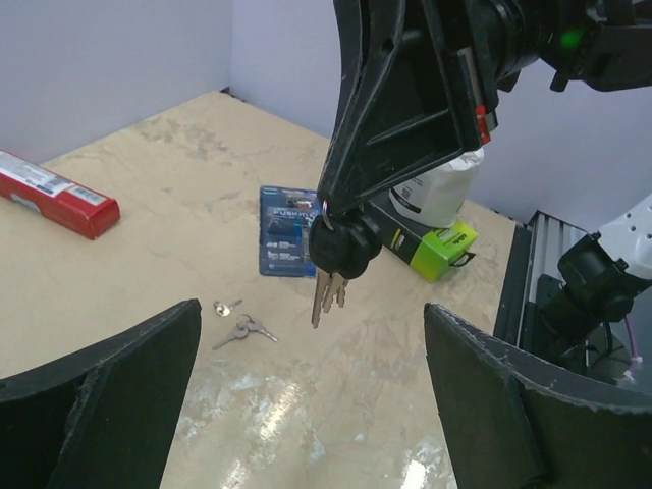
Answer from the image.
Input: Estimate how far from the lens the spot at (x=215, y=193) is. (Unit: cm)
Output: 63.2 centimeters
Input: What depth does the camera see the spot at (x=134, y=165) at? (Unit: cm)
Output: 64.0 centimeters
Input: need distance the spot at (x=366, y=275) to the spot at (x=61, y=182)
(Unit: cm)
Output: 42.4 centimeters
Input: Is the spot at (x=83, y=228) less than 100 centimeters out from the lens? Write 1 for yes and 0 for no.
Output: 1
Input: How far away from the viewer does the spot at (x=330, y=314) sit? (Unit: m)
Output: 0.507 meters
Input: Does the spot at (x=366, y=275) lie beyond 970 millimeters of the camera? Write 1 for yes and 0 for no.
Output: 0
